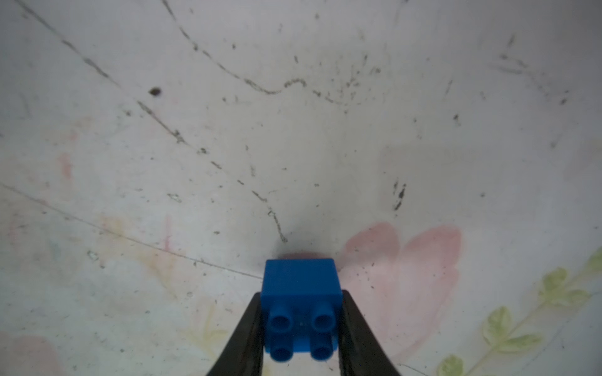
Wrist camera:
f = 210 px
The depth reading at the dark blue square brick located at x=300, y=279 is 0.088 m.
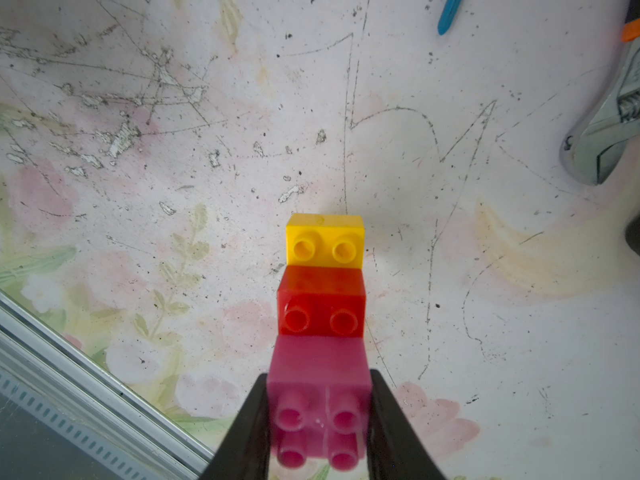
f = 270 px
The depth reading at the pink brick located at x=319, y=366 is 0.086 m.
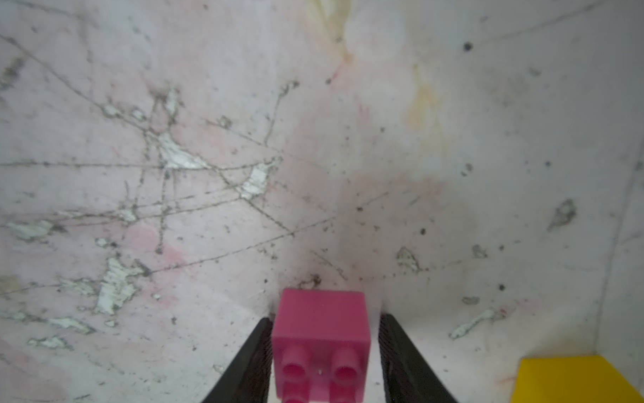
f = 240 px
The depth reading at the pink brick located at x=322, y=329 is 0.079 m.
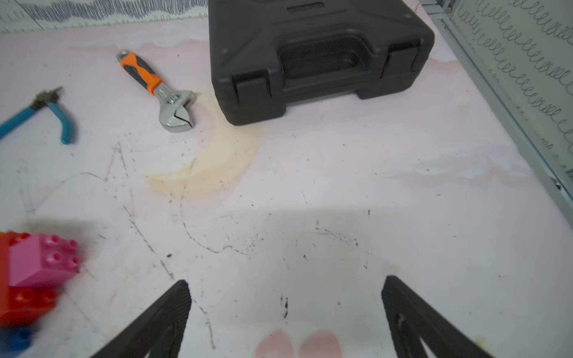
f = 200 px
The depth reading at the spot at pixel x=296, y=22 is 0.221 m.
